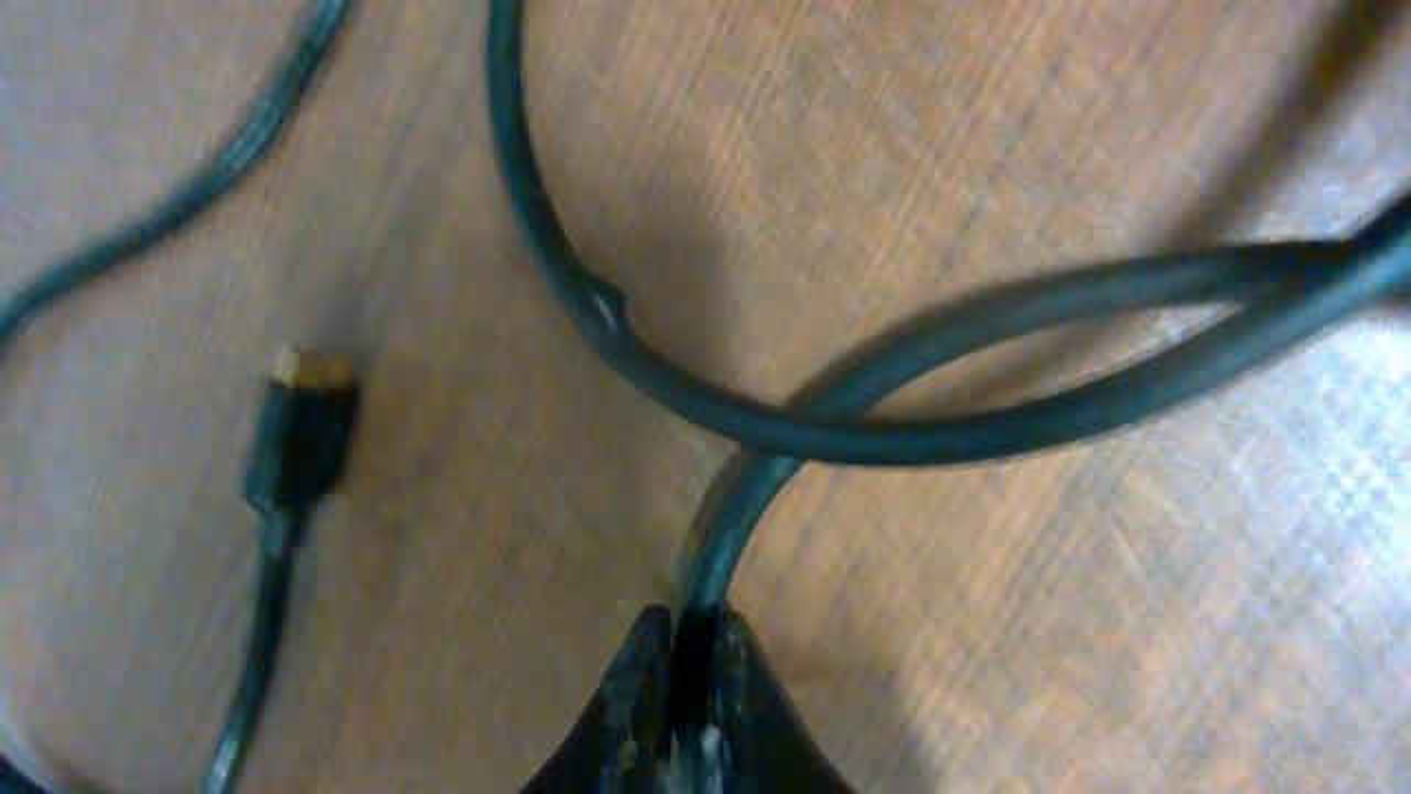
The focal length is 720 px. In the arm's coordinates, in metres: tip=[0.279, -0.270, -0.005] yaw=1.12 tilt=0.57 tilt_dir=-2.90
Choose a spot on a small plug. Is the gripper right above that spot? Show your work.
Small plug: at (311, 395)
Where the gripper would land: (713, 643)
Error right in the picture ≈ -0.070 m
Error up in the picture ≈ 0.034 m
Picture right, in the arm's axes = (cos(yaw), sin(yaw)) = (cos(1.12), sin(1.12)) = (0.436, 0.900)
Picture up, in the arm's axes = (-sin(yaw), cos(yaw)) = (-0.900, 0.436)
Move = error right × picture right + error up × picture up = -0.070 × (0.436, 0.900) + 0.034 × (-0.900, 0.436) = (-0.061, -0.048) m
Target = tip + move = (0.279, -0.270) + (-0.061, -0.048) = (0.218, -0.318) m
Length of the move = √((-0.061)² + (-0.048)²) = 0.078 m
Lined up (within 0.02 m)? 0.078 ≥ 0.02, so no
